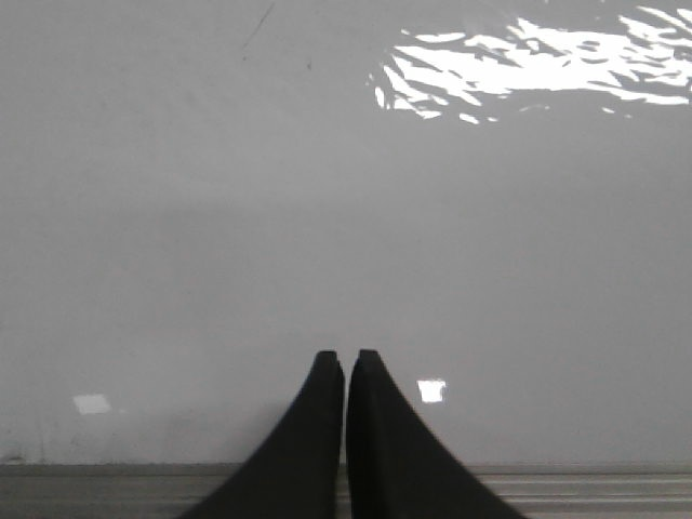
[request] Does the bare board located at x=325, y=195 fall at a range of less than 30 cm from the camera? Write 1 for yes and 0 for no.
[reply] 1
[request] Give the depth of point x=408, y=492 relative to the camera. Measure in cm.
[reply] 6.6 cm
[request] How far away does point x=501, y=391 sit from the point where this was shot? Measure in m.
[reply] 0.148 m
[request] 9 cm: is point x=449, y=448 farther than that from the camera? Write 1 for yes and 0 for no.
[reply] 1
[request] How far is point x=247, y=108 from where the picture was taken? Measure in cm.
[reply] 16.4 cm
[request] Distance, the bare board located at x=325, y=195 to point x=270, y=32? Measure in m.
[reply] 0.055 m
